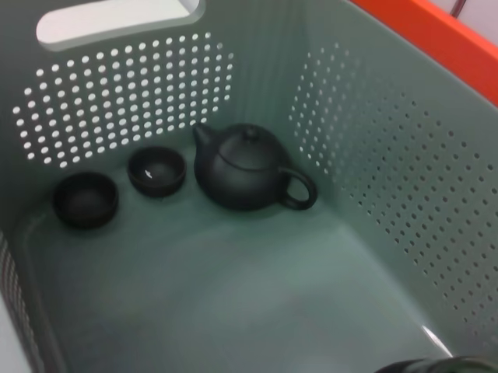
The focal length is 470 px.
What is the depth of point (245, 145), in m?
0.394
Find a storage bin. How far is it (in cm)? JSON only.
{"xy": [369, 280], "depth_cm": 38.3}
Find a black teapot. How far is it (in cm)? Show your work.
Location: (244, 171)
Opposite edges: (255, 125), (255, 209)
Span in the image = 209 - 125 = 84 px
Actual span ≈ 7.3 cm
Depth = focal length · actual span / span in the image = 470 · 7.3 / 84 = 40.8 cm
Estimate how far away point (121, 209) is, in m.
0.394
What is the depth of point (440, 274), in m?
0.353
